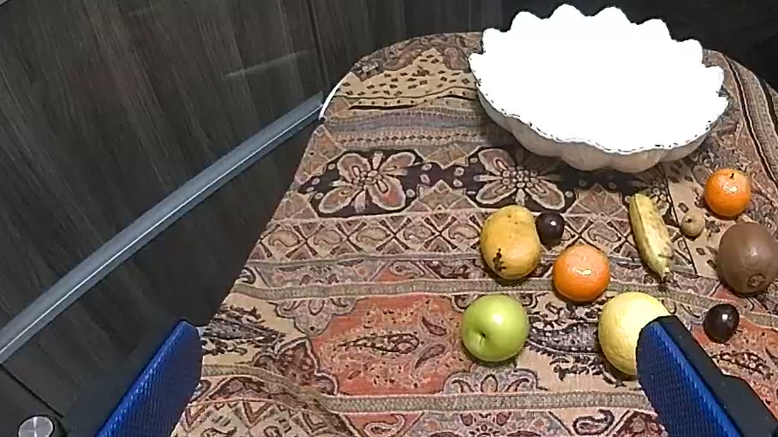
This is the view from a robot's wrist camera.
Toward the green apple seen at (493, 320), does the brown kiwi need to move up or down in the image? down
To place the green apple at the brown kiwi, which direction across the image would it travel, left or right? right
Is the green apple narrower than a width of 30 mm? nope
